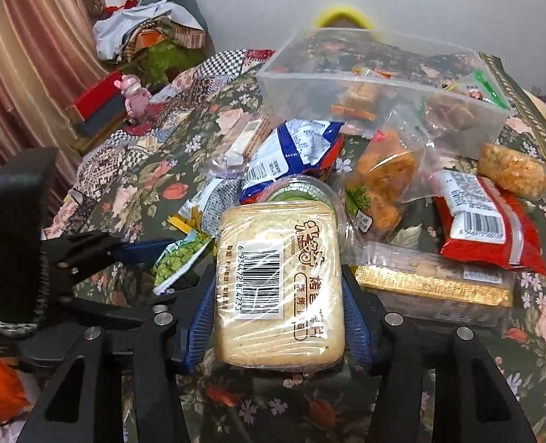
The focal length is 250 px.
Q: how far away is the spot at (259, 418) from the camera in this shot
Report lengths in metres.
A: 0.11 m.
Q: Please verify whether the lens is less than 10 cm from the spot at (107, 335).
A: Yes.
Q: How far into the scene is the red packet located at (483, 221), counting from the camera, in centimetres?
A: 11 cm.
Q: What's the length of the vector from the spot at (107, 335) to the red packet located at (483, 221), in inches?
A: 7 in.
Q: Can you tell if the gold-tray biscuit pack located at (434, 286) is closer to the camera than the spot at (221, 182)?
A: Yes.
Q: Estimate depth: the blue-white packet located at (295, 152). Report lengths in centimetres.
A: 17 cm.
